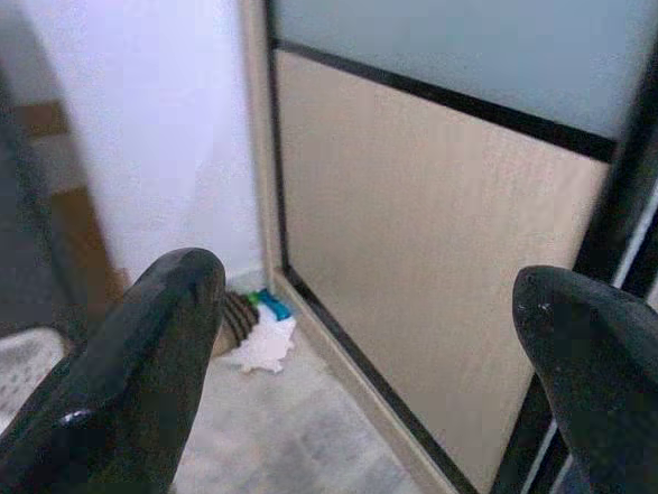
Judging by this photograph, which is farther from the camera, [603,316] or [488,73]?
[488,73]

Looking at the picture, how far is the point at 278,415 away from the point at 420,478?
12.95 inches

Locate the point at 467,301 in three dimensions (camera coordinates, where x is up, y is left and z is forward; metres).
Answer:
(-0.080, -0.203, 0.662)

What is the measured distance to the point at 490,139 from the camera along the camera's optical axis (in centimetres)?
55.2

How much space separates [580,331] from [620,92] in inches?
17.21

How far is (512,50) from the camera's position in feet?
1.65

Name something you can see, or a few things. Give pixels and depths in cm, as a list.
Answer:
- white crumpled cloth [267,341]: 119.0 cm

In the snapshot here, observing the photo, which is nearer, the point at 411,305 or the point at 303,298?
the point at 411,305

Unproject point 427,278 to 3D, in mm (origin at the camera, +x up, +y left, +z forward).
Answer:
(-50, -158, 731)

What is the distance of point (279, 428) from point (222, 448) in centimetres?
12.3

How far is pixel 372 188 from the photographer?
0.80 meters

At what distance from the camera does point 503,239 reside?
0.57m

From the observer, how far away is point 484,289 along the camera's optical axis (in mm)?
625

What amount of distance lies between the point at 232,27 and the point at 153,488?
1.09 metres

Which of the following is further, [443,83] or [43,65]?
[43,65]

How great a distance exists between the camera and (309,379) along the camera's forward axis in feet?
3.62

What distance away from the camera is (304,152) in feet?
3.26

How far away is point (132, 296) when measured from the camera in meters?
0.08
